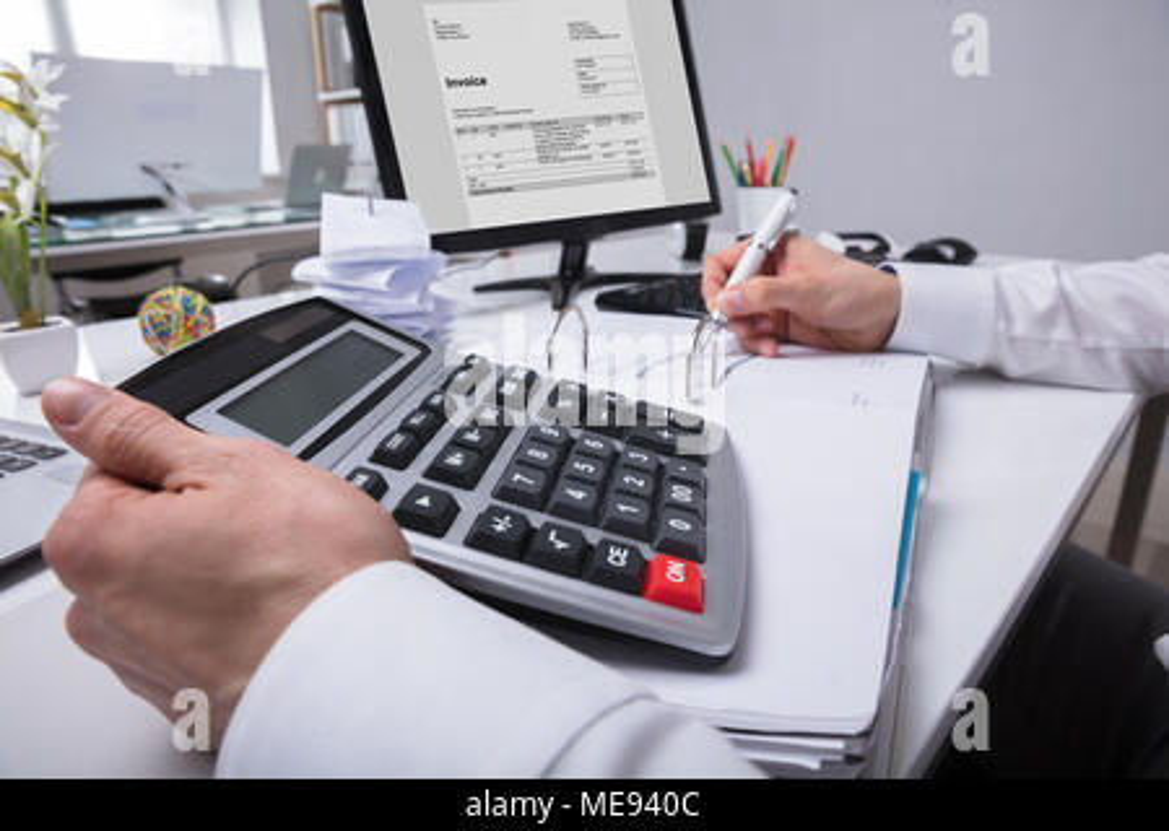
Ignoring perspective, which is bigger, the monitor stand or the computer monitor at (154, 131)?

the computer monitor

